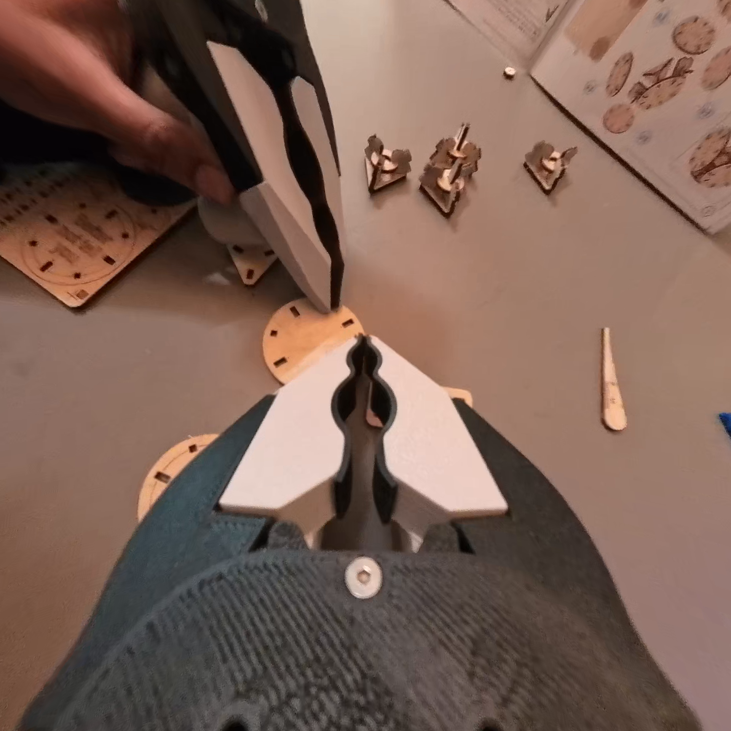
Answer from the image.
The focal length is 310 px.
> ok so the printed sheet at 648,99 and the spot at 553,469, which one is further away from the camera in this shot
the printed sheet at 648,99
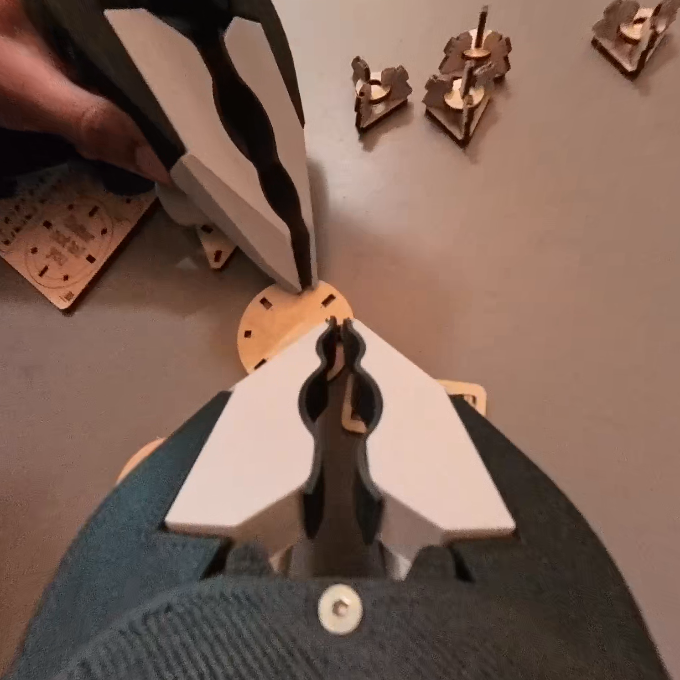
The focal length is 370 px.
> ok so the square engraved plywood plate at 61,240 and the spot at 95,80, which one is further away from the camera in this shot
the square engraved plywood plate at 61,240
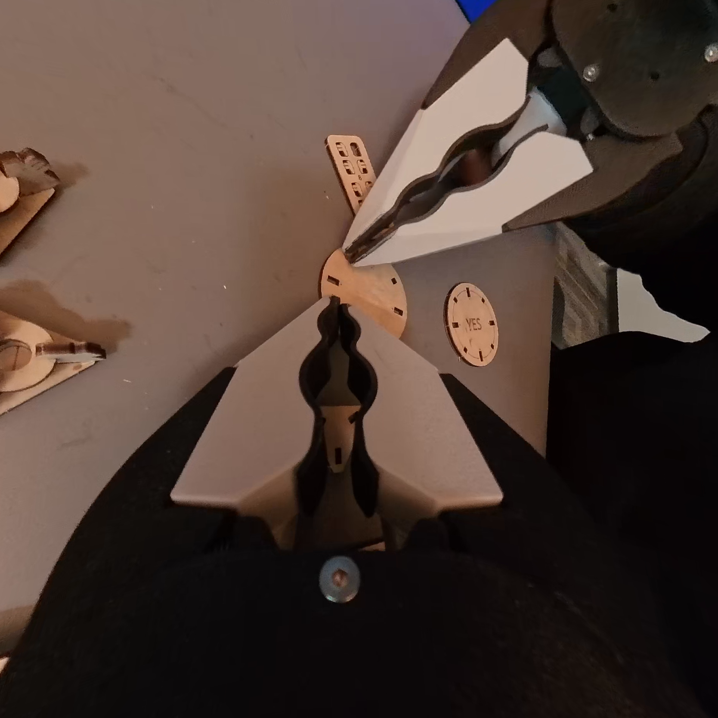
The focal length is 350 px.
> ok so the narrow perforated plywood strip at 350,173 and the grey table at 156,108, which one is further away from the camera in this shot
the narrow perforated plywood strip
